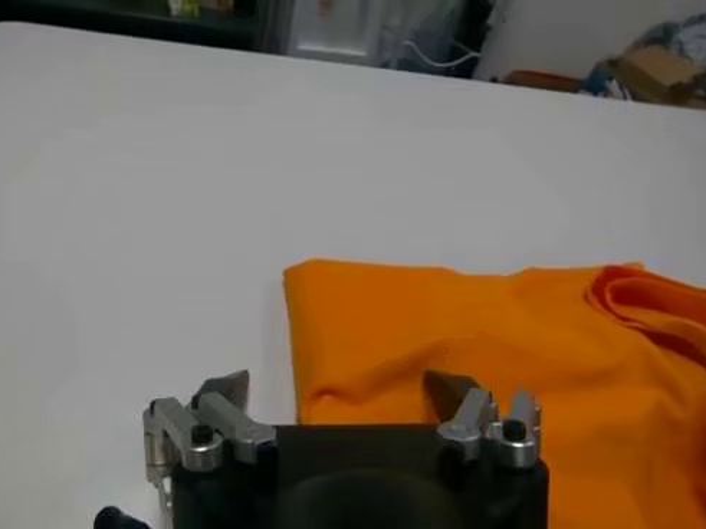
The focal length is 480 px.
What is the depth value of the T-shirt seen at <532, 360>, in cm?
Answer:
Estimated at 25.1 cm.
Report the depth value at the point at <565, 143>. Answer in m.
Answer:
I'd estimate 0.547 m.
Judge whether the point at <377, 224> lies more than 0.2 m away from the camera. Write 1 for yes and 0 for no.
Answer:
1
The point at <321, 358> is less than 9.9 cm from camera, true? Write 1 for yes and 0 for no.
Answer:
0
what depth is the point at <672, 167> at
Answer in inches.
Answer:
Looks like 22.4 in.
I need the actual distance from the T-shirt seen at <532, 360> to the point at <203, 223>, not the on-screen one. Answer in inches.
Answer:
That's roughly 8.4 in.
